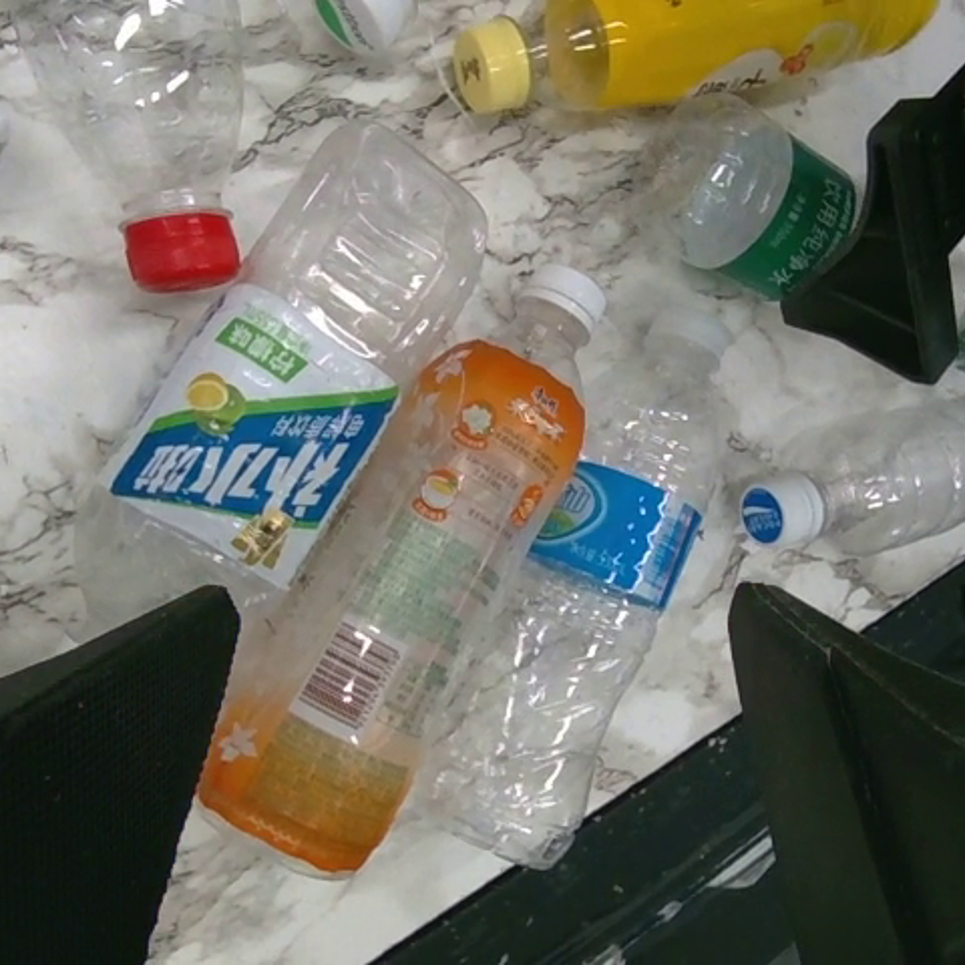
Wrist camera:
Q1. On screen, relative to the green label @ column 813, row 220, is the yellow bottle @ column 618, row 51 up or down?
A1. Up

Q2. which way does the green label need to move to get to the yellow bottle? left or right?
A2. Left

